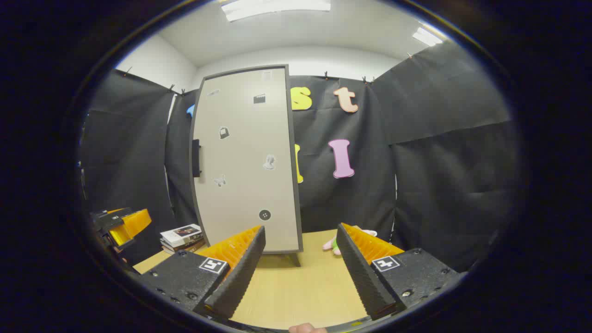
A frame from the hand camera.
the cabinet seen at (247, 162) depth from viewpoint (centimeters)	47.2
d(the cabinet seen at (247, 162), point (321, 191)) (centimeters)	73.8
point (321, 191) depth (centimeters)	108.8
